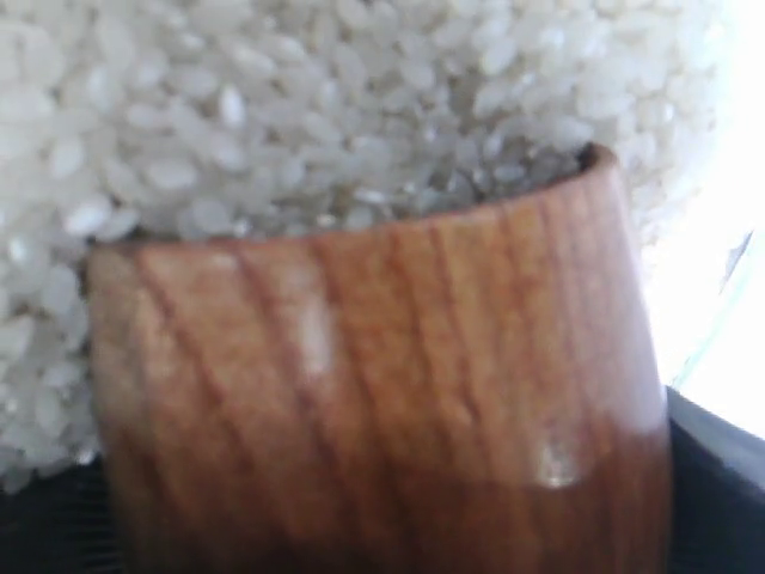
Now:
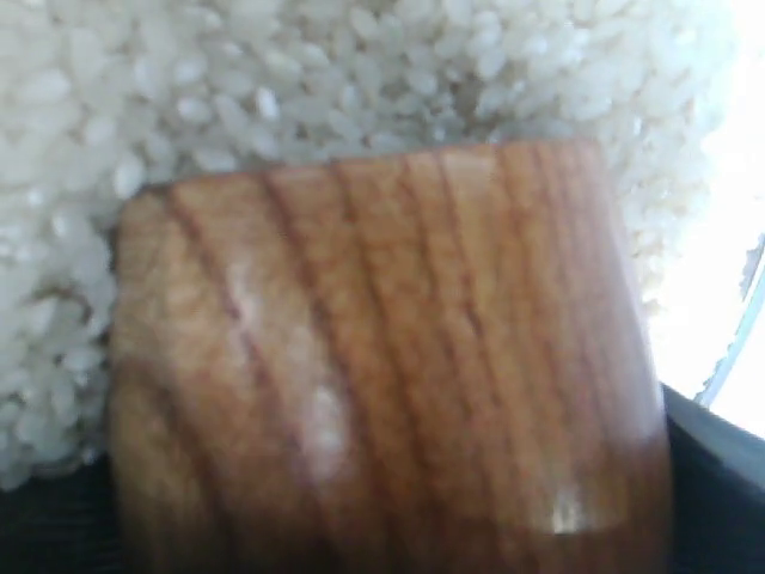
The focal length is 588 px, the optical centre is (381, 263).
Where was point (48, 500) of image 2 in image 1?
on the gripper
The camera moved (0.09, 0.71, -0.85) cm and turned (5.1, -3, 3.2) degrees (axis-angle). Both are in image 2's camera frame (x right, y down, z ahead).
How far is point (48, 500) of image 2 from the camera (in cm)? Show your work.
Match in image 1: it moves with the camera, so can't triangulate
Estimated depth ≈ 7.1 cm
